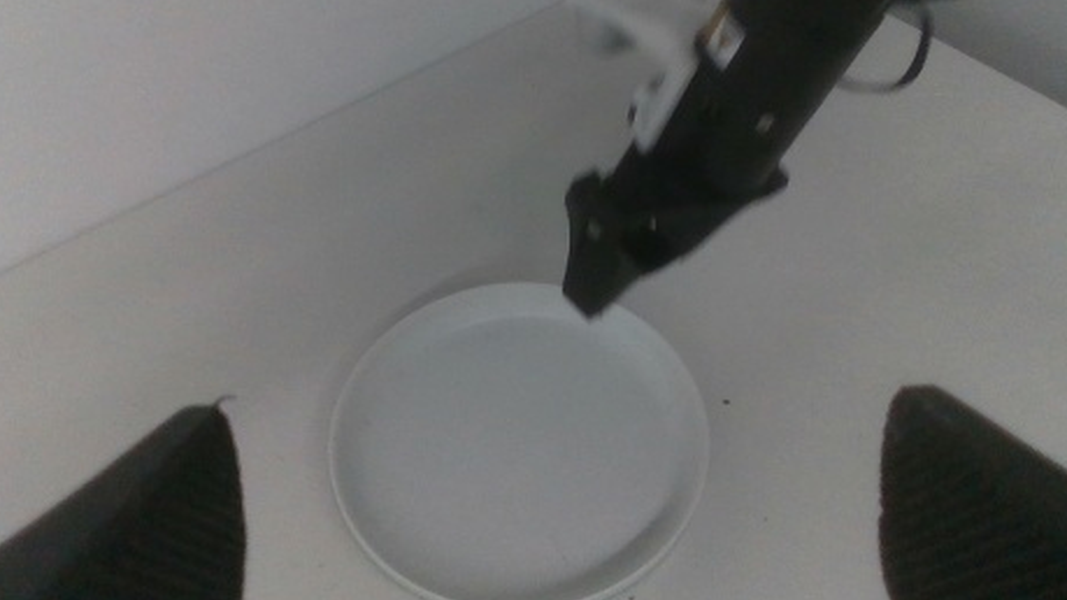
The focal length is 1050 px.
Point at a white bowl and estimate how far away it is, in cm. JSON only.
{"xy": [514, 450], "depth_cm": 54.3}
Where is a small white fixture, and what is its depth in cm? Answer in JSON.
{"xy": [654, 19], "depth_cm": 43.4}
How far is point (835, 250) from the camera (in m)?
0.643
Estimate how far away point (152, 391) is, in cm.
57.8
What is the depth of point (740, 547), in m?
0.508
